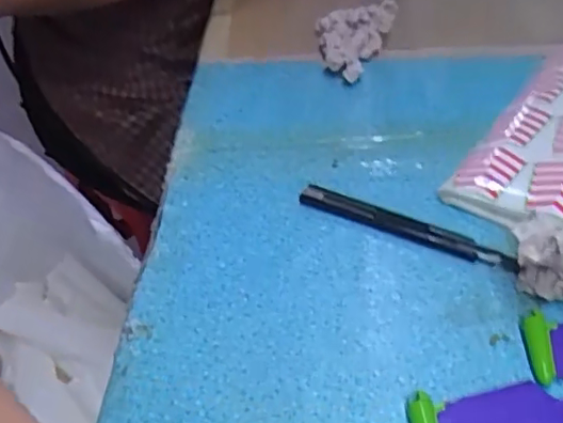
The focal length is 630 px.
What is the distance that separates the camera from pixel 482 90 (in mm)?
496

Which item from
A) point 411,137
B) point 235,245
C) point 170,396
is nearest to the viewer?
point 170,396

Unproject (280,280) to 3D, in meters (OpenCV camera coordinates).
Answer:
(0.000, 0.042, 0.381)

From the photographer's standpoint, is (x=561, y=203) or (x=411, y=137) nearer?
(x=561, y=203)

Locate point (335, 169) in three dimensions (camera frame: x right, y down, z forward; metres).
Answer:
(0.039, -0.030, 0.454)

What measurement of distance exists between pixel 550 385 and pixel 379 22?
0.36 meters

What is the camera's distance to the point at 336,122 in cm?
48.7

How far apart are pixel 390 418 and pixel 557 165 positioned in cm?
20.5

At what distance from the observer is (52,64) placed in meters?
0.68

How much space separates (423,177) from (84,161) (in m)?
0.45

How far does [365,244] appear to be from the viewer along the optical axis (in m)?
0.40

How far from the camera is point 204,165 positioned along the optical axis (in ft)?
1.50

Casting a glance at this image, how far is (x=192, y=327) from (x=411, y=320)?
12.4cm

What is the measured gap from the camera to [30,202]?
2.235 ft

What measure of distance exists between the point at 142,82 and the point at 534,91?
39.6cm

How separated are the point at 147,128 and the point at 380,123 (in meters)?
0.30

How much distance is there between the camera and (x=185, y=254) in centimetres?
39.9

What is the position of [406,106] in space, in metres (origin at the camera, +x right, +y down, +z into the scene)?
(0.099, -0.083, 0.499)

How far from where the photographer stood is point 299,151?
1.522 feet

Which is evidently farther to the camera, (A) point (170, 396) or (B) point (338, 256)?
(B) point (338, 256)

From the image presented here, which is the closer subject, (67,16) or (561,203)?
(561,203)

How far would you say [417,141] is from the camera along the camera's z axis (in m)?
0.47

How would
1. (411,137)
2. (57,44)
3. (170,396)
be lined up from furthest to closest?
1. (57,44)
2. (411,137)
3. (170,396)
